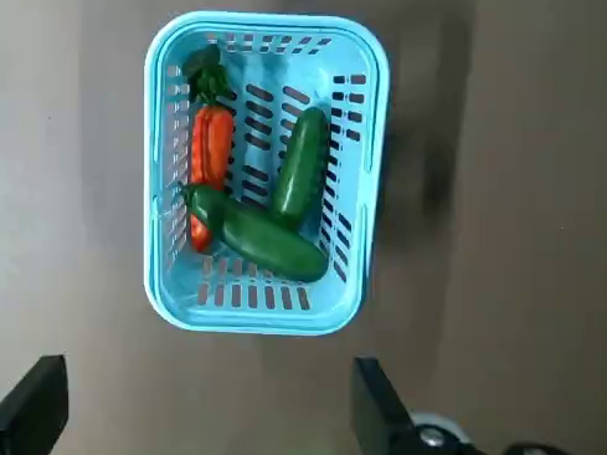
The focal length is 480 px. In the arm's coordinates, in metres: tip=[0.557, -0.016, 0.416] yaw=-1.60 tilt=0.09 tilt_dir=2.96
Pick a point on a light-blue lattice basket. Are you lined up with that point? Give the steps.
Light-blue lattice basket: at (255, 308)
Spot straight below the gripper: (236, 168)
Gap right in the image ~ 0.019 m
Gap up in the image ~ -0.114 m
Image right, in the arm's axes = (cos(yaw), sin(yaw)) = (cos(-1.60), sin(-1.60)) = (-0.029, -1.000)
Image up, in the arm's axes = (-sin(yaw), cos(yaw)) = (1.000, -0.029)
Move = gap right * image right + gap up * image up = 0.019 * (-0.029, -1.000) + (-0.114) * (1.000, -0.029) = (-0.115, -0.016) m
Target = tip + move = (0.557, -0.016) + (-0.115, -0.016) = (0.442, -0.032) m
Length of the move = sqrt((-0.115)**2 + (-0.016)**2) = 0.116 m
Lined up (within 0.02 m)? 0.116 >= 0.02, so no
